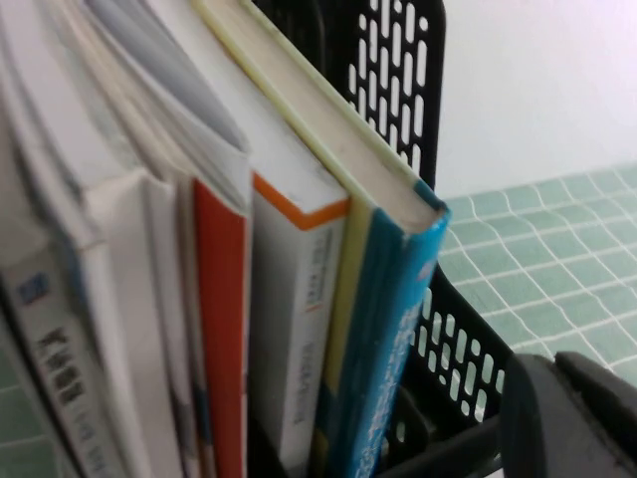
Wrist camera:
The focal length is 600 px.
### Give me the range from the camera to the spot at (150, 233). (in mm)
146

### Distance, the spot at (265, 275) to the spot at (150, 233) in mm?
60

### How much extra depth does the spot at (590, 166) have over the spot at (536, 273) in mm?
140

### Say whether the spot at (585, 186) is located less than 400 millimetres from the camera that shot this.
No

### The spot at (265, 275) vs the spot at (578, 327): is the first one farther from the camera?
No

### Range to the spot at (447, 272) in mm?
626

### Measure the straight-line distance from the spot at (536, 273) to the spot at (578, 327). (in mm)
77

